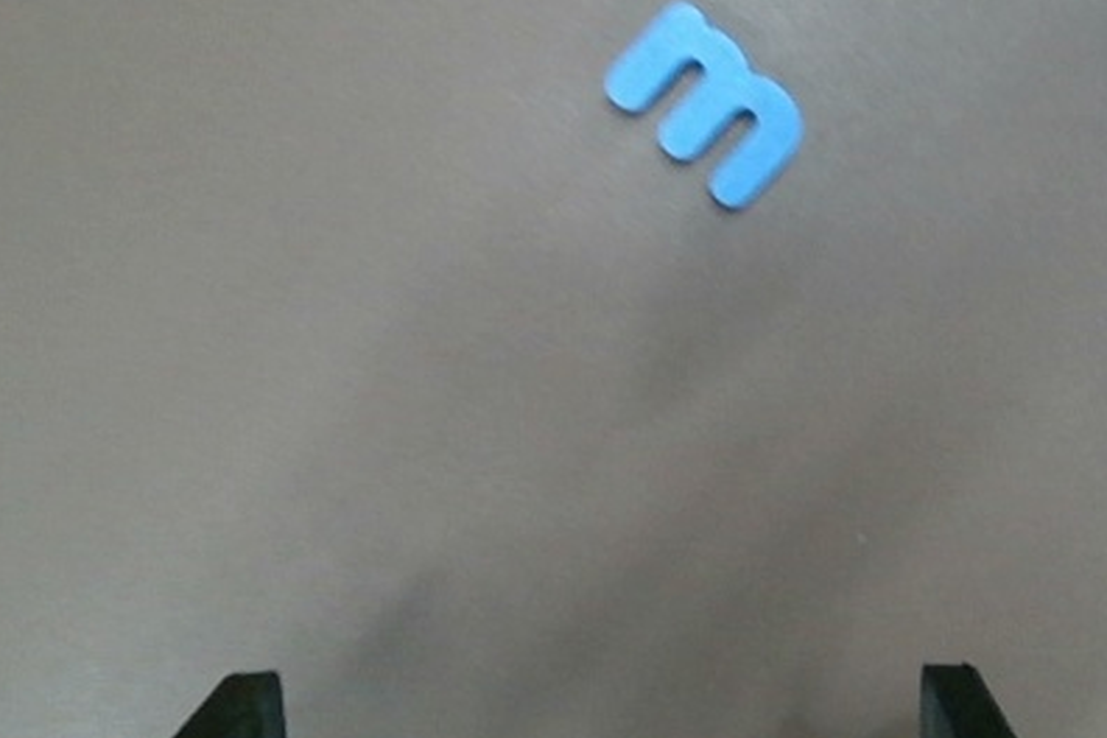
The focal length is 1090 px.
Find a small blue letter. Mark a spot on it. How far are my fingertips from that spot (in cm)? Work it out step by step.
Where the fingertips would meet: at (605, 686), depth ≈ 16.4 cm
Small blue letter: at (680, 43), depth ≈ 20.7 cm
Forward = object depth - fingertip depth = 20.7 - 16.4 = 4.3 cm
Right of the fingertips ≈ 1.2 cm
Down from the fingertips ≈ -10.7 cm
Straight-line distance = sqrt(forward^2 + right^2 + down^2) = sqrt(4.3^2 + 1.2^2 + (-10.7)^2) = 11.6 cm
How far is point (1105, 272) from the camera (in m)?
0.213
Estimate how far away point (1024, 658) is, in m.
0.221
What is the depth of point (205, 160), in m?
0.220
